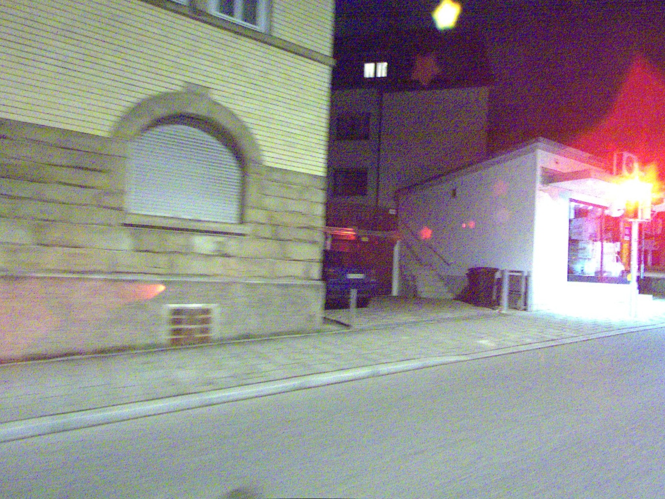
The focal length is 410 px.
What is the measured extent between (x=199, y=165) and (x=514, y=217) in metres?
8.71

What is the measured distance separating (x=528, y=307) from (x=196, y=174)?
8.81 metres

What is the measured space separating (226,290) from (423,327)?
12.2 ft

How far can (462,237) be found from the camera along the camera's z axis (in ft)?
44.6

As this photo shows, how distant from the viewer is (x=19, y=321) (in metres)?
4.82

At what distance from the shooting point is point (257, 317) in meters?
6.47

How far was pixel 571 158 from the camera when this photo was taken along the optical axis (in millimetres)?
11789

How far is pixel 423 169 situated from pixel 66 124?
52.2ft

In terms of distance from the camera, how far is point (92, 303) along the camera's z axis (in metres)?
5.25

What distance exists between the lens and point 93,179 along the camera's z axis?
17.3 feet

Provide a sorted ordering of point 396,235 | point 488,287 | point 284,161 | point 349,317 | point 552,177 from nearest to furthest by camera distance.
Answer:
point 284,161, point 349,317, point 552,177, point 488,287, point 396,235

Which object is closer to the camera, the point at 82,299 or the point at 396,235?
the point at 82,299

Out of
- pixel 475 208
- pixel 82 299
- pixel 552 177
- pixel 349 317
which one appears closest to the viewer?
pixel 82 299

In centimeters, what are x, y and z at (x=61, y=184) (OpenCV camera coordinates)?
(-347, -80, 509)

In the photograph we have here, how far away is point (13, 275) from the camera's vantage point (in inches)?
187

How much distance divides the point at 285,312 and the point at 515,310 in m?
6.23

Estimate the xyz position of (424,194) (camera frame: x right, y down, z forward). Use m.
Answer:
(3.56, -2.04, 16.16)

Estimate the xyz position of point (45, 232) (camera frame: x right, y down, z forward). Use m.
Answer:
(-3.61, -0.21, 4.98)

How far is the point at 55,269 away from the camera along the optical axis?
505 centimetres

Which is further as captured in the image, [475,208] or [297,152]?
[475,208]

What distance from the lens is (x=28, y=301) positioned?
4.85 m

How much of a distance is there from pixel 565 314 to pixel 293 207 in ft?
23.1

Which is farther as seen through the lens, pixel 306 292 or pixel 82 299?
pixel 306 292
